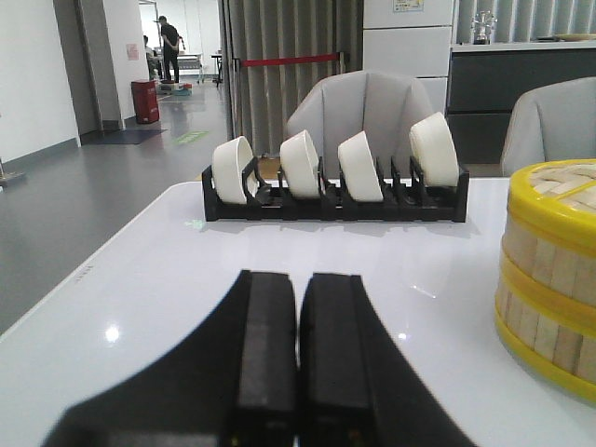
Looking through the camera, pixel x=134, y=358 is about 41 centimetres away.
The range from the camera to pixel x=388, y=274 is 55 centimetres.
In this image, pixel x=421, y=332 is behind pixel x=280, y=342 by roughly 35 centimetres.
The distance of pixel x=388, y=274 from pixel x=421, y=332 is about 12 centimetres.
